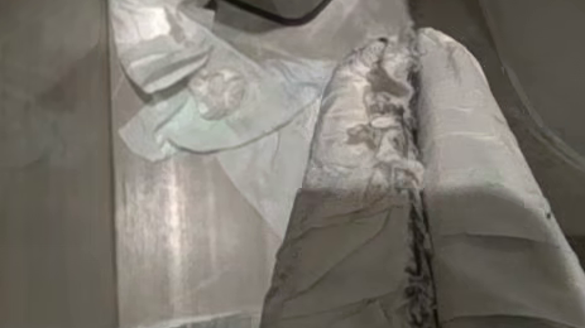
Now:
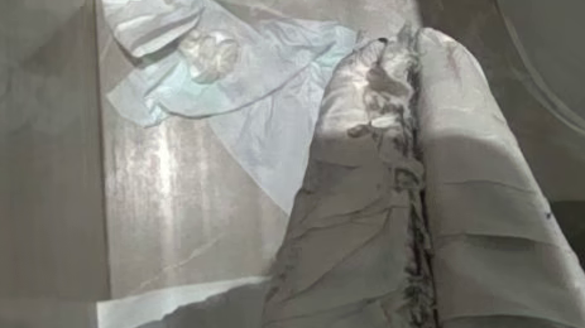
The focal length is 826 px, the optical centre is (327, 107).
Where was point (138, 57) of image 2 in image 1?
[149, 93]
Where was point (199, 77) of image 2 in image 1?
[207, 113]
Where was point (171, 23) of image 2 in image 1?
[181, 60]
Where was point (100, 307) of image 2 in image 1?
out of view
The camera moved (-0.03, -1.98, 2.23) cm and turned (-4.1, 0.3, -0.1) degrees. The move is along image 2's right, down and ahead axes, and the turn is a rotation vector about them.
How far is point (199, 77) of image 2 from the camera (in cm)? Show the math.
Same point in image 1: (207, 113)
Lens distortion: small
Corrected for the turn = (207, 113) rotated by (4.1, -0.3, 0.1) degrees = (202, 54)
Shift in y = 54 − 77 = -23 px
Pixels from centre = 54 − 107 = -53 px
Depth = (focal length × move down − pixels from centre × move ahead) ÷ shift = (826 × (-1.98) − (-53) × 2.23) ÷ (-23) = (-1635.48 − (-118.19)) ÷ (-23) = -1517.29 ÷ (-23) = 66.0 cm
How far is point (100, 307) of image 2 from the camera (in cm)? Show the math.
Same point in image 1: out of view, so can't triangulate
Depth by eye ≈ 59.4 cm
